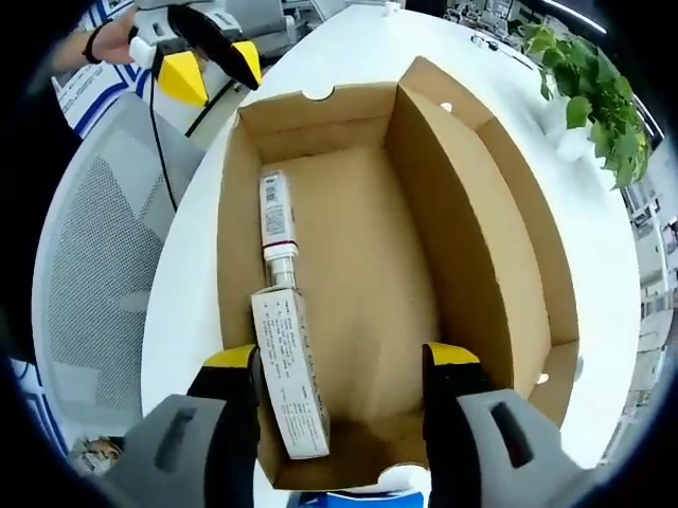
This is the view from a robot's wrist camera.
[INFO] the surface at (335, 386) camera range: 16.4 cm
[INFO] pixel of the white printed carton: (291, 386)
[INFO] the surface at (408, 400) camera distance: 15.8 cm
